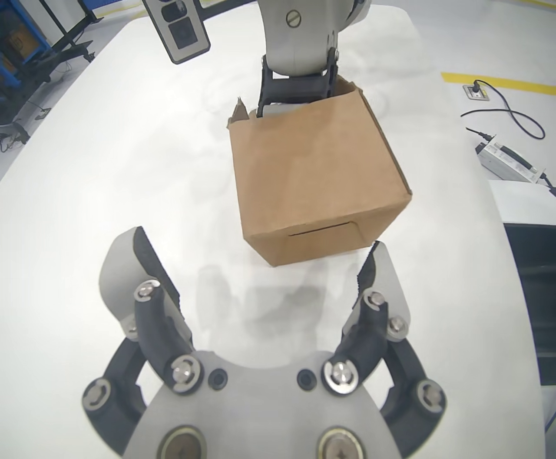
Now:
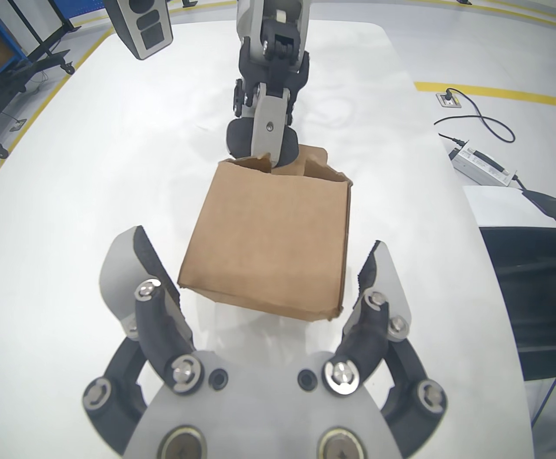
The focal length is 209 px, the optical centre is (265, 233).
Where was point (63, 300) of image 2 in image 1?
[77, 269]
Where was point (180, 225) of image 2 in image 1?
[190, 202]
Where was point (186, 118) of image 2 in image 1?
[200, 99]
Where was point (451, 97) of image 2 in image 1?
[479, 89]
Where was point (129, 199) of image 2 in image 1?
[142, 177]
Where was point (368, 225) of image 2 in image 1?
hidden
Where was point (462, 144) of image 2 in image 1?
[488, 139]
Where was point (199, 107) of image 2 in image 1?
[213, 89]
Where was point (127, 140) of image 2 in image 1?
[143, 121]
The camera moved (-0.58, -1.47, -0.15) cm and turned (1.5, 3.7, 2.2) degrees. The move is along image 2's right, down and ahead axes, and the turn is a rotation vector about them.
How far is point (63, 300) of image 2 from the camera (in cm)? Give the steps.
Match in image 1: (77, 269)
Lens distortion: too large to triangulate
Depth ≈ 17.8 cm
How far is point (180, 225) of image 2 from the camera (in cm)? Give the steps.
Match in image 1: (190, 202)
Lens distortion: small
With the camera's turn undone = (190, 202) rotated by (-1.5, -3.7, -2.2) degrees = (174, 210)
Disparity in y = 210 − 225 = -15 px
Pixels from centre = 210 − 233 = -23 px
Depth = (focal length × move down − pixels from centre × move ahead) / disparity = (209 × (-1.47) − (-23) × (-0.15)) / (-15) = (-307.23 − 3.45) / (-15) = -310.68 / (-15) = 20.7 cm
